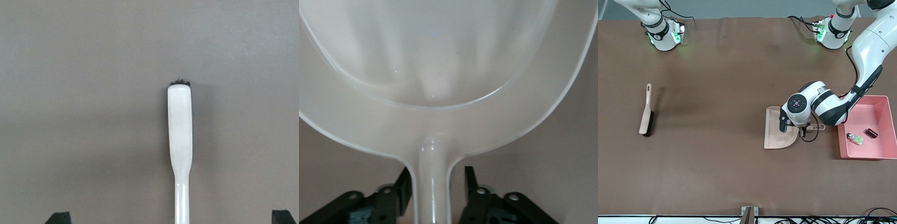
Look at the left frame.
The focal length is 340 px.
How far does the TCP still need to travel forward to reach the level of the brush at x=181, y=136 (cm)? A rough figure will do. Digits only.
39

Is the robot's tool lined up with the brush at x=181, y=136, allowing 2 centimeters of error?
no

